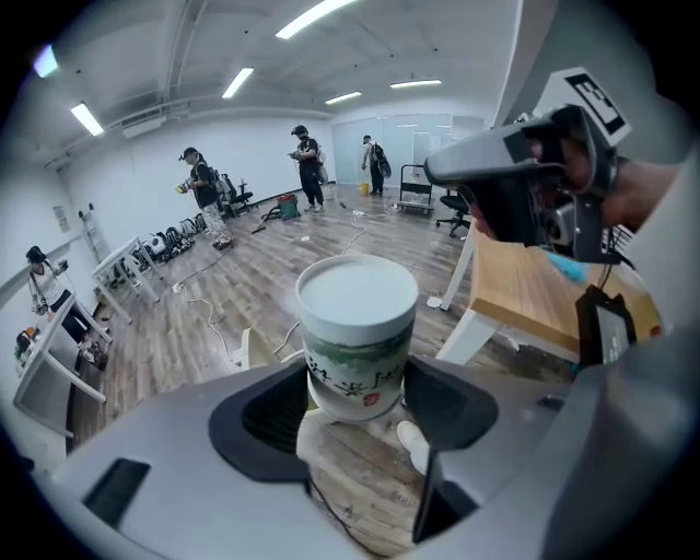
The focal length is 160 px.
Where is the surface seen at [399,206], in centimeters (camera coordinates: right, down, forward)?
(88.4, -135.0, 286.3)

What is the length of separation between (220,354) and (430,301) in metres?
1.58

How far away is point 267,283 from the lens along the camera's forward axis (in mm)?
1456

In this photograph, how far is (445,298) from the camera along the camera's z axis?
1.06 m

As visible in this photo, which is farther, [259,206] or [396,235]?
[259,206]

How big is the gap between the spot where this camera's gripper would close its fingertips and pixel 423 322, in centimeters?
110.1

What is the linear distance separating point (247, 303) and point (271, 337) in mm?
470

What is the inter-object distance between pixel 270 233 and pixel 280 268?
1130 mm

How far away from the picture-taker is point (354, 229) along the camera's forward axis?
2303 millimetres

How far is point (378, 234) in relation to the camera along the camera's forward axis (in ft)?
6.97

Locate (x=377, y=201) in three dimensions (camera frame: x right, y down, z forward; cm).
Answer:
(56.5, -169.4, 341.8)

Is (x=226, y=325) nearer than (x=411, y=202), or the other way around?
(x=226, y=325)

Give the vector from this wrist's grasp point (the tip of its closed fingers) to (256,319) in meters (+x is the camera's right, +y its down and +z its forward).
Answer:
(-0.736, 0.262, 1.023)

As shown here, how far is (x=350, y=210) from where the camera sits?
300.4cm

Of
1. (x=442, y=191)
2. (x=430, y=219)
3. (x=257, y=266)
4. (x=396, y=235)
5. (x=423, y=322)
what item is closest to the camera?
(x=423, y=322)

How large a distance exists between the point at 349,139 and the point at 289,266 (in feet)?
18.73

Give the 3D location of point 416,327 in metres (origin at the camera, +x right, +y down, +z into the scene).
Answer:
(0.428, 0.329, 1.039)

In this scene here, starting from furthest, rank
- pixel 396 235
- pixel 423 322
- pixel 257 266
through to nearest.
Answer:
pixel 396 235, pixel 257 266, pixel 423 322

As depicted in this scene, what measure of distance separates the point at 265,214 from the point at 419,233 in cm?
307.8

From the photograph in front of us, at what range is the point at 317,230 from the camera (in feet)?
7.73

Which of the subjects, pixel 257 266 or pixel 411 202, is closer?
pixel 257 266

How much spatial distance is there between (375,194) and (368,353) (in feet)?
15.03

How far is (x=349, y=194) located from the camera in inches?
164.73

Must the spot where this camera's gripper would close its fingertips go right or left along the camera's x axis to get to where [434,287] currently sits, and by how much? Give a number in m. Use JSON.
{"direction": "right", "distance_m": 0.695}

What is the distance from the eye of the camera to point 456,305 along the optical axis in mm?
1149

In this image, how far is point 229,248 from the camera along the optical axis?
7.022 ft

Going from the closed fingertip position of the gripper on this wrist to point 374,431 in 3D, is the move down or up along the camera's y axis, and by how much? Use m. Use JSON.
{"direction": "down", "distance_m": 0.659}
